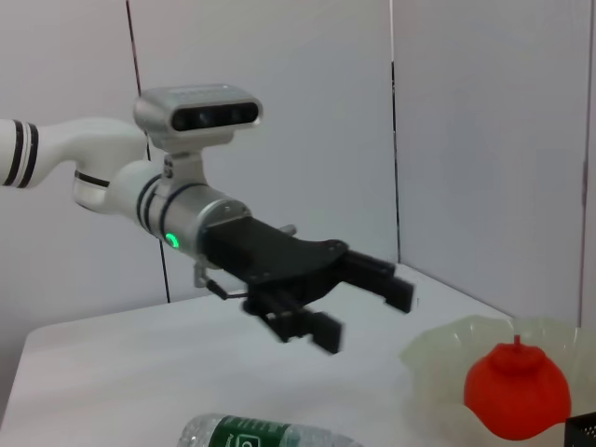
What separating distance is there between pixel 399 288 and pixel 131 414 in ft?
1.066

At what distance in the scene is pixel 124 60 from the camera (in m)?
0.790

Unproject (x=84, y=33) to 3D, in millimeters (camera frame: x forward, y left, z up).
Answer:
(769, 297, 258)

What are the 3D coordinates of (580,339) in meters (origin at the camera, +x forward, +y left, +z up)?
(0.553, -0.268, -0.111)

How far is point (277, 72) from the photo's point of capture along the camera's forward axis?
0.867 meters

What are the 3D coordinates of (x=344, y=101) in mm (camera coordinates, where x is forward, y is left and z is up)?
(911, -64, 200)

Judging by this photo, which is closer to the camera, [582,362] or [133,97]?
[582,362]

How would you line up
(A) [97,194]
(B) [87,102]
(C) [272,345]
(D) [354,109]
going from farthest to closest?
1. (D) [354,109]
2. (B) [87,102]
3. (C) [272,345]
4. (A) [97,194]

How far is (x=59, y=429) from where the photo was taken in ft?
1.790

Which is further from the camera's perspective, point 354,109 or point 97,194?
point 354,109

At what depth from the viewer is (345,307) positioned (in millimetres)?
804

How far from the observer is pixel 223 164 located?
34.28 inches

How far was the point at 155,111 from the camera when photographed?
403 millimetres

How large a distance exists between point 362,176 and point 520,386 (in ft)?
1.747

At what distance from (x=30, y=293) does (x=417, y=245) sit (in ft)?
1.960

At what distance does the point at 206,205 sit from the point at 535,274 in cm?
44.3

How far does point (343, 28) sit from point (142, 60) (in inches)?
12.19

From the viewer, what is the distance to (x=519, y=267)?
709 mm

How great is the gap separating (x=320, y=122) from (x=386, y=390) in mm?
473

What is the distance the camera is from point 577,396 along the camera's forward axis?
1.726ft

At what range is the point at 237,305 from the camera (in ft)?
2.758

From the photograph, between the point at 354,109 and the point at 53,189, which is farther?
the point at 354,109

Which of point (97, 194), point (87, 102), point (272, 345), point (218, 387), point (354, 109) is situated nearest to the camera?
point (97, 194)
